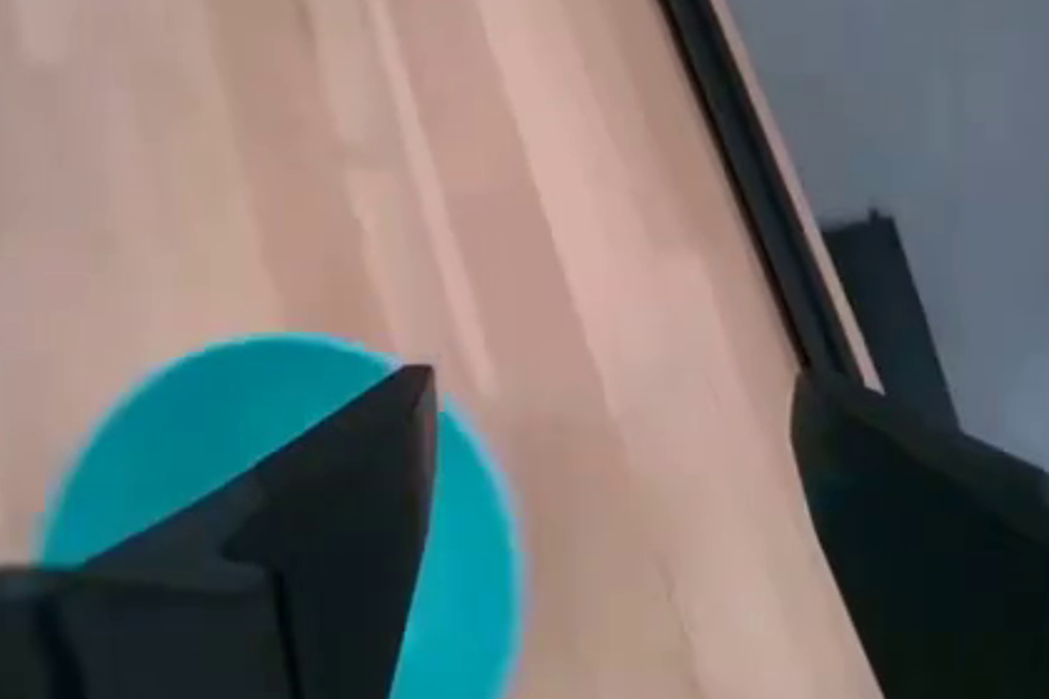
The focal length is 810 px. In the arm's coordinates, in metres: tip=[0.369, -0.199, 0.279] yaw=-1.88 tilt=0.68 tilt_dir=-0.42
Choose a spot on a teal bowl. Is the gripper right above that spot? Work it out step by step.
Teal bowl: at (238, 395)
Where the gripper would land: (491, 503)
Offset right in the picture: about -0.094 m
Offset up in the picture: about 0.031 m
Picture right, in the arm's axes = (cos(yaw), sin(yaw)) = (cos(-1.88), sin(-1.88)) = (-0.304, -0.953)
Picture up, in the arm's axes = (-sin(yaw), cos(yaw)) = (0.953, -0.304)
Move = offset right * picture right + offset up * picture up = -0.094 * (-0.304, -0.953) + 0.031 * (0.953, -0.304) = (0.058, 0.080) m
New position = tip + move = (0.369, -0.199) + (0.058, 0.080) = (0.427, -0.119) m
Length of the move = sqrt(0.058^2 + 0.080^2) = 0.099 m
Lined up (within 0.02 m)? 0.099 >= 0.02, so no
